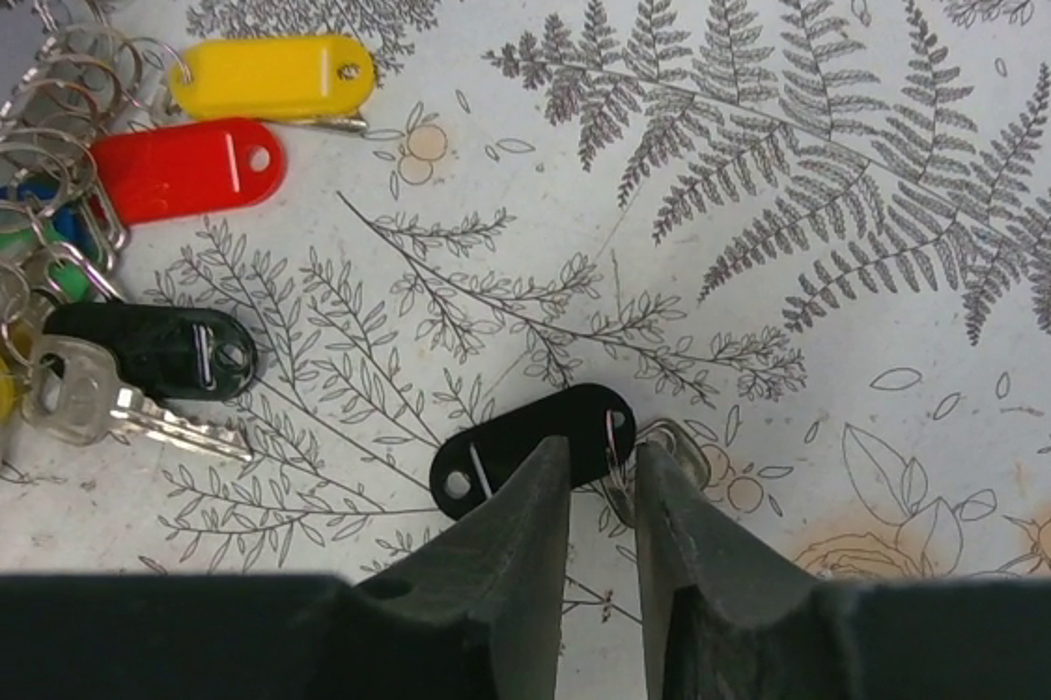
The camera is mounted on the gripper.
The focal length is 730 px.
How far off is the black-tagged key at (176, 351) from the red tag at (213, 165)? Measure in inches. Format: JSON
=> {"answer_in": 1.8}
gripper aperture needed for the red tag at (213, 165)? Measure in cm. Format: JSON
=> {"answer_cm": 2.2}
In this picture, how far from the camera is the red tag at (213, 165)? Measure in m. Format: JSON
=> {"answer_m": 0.174}
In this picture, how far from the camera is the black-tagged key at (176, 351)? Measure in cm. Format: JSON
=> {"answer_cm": 16.3}
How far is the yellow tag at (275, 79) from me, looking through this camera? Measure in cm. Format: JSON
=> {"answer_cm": 17.7}
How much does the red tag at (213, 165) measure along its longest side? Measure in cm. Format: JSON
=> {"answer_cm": 4.3}
